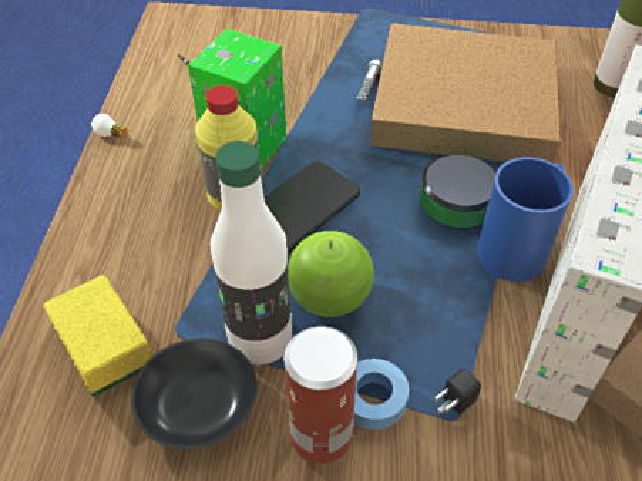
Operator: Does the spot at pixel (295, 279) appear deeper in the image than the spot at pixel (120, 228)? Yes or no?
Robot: No.
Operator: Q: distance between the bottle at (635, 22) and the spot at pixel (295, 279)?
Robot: I get 519 millimetres.
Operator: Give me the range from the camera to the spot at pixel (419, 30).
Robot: About 944 millimetres from the camera.
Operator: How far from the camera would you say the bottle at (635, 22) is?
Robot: 841 millimetres, roughly.
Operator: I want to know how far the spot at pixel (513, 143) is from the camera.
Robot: Roughly 818 millimetres from the viewpoint.
